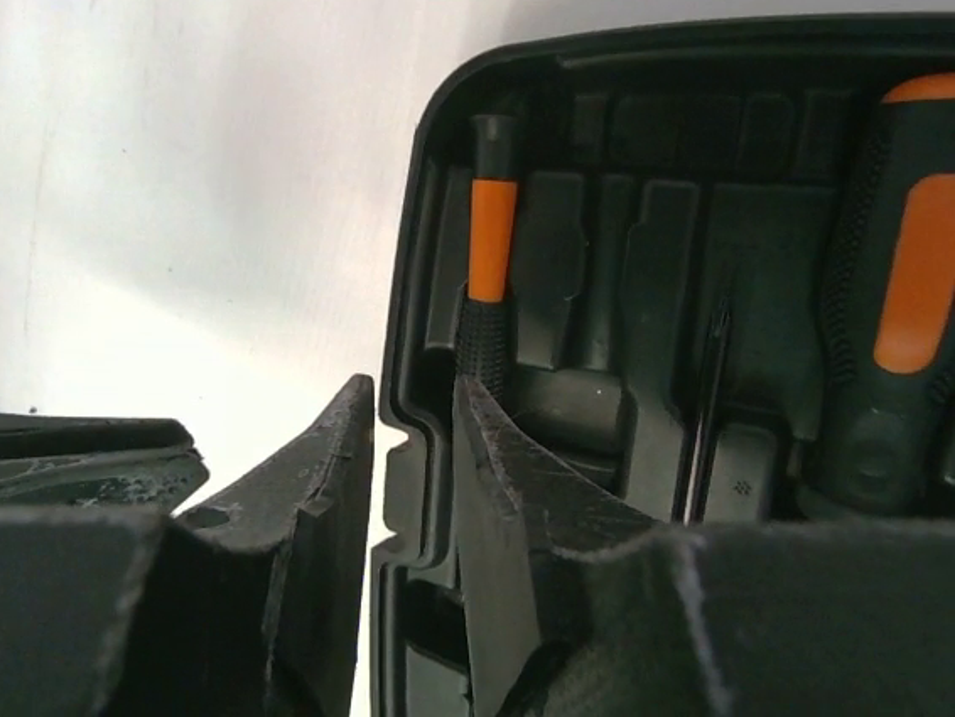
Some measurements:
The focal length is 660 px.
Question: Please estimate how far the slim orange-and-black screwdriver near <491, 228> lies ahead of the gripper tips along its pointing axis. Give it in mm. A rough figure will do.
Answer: 46 mm

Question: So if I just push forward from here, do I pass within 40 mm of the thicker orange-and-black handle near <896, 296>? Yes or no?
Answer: no

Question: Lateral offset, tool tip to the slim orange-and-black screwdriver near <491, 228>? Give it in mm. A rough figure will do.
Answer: right: 21 mm

